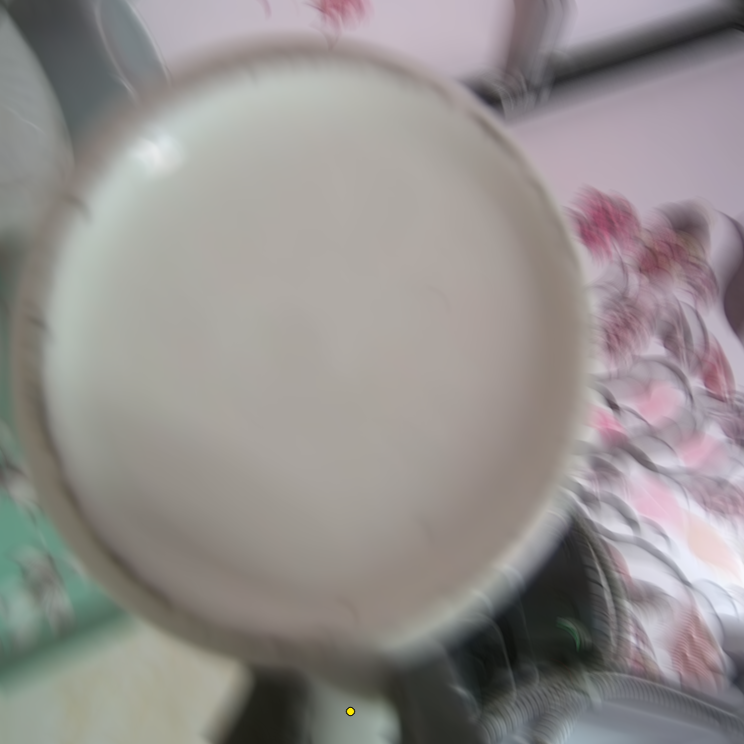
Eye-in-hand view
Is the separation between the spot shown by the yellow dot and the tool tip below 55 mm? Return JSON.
{"estimate": true}
